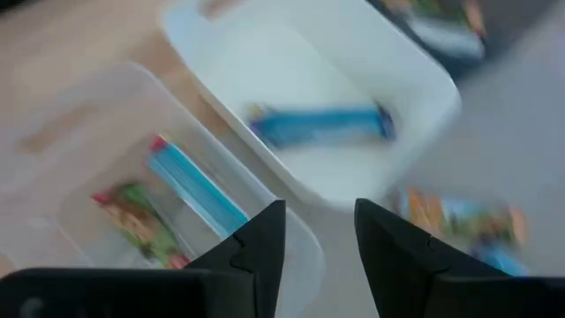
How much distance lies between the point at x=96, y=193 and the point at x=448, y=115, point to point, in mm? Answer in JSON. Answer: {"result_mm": 288}
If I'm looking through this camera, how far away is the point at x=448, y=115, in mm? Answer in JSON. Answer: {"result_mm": 214}
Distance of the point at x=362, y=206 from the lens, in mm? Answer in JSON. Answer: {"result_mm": 98}
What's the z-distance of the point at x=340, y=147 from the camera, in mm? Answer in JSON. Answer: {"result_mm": 276}
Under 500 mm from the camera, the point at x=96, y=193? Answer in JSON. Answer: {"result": true}
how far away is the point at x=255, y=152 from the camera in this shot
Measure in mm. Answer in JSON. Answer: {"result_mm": 265}
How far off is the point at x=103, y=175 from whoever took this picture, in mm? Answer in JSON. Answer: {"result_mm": 243}
